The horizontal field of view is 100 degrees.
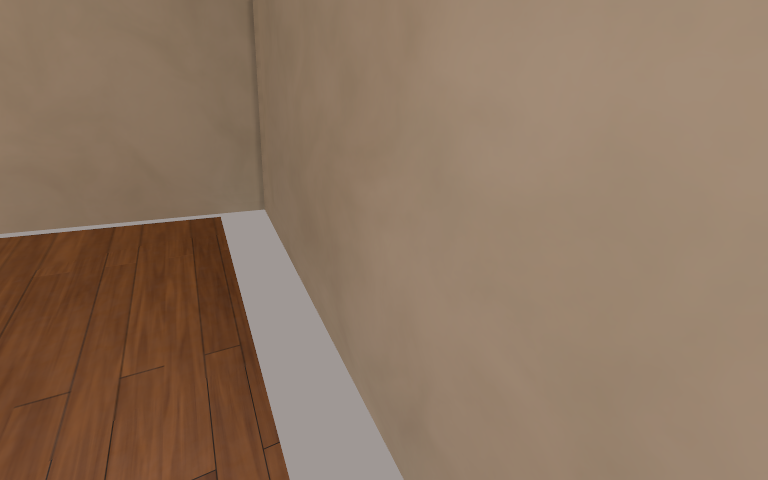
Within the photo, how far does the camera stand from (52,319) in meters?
1.301

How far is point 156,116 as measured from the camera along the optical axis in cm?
181.7

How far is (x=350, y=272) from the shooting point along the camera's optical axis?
109.8 centimetres

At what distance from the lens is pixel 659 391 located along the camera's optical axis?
1.172 ft

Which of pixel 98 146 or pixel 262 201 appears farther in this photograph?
pixel 262 201

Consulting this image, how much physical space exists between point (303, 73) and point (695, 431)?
1371mm

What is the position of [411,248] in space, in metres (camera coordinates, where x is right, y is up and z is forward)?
(0.064, -0.020, 0.749)

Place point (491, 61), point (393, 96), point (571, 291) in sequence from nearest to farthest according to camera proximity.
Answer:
1. point (571, 291)
2. point (491, 61)
3. point (393, 96)

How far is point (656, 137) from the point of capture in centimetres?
32.8

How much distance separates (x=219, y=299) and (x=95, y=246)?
0.858 meters

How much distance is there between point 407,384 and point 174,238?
67.81 inches

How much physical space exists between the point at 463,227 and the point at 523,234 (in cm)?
12.6

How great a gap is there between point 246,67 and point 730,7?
84.42 inches

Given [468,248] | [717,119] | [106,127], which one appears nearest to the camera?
[717,119]

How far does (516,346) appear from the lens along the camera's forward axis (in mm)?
522

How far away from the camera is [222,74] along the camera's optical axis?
187.1 cm

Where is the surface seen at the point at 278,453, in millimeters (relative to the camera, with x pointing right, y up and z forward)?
(-322, -651, 983)

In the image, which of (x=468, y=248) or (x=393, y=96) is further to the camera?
(x=393, y=96)

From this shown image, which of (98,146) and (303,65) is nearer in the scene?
(303,65)

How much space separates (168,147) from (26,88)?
1.942ft

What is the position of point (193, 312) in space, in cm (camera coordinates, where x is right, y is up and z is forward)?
(-84.5, -32.2, 143.0)

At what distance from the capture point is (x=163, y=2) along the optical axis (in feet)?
5.288

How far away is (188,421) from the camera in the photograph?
1.029m
